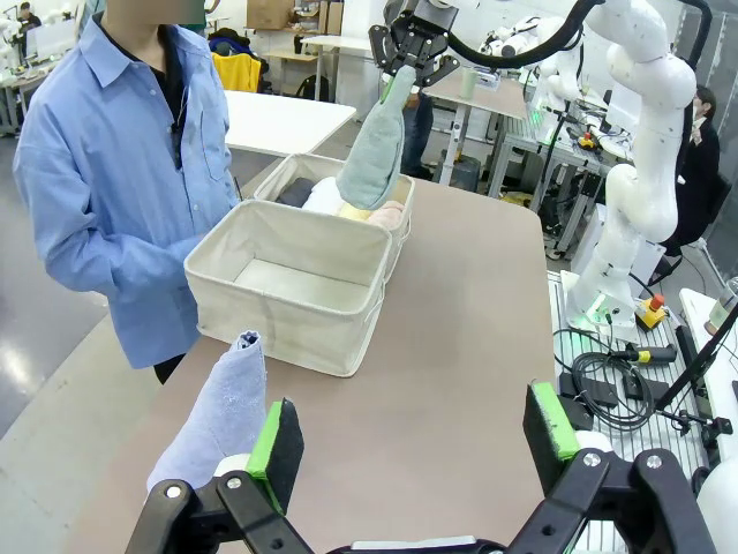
The depth of the spot at pixel x=302, y=39 is 124.9 inches.
In this photo, of the spot at pixel x=76, y=126 and the spot at pixel x=525, y=301, the more distant one is the spot at pixel x=525, y=301.
The spot at pixel x=718, y=358 lies at roughly 33.8 inches from the camera.
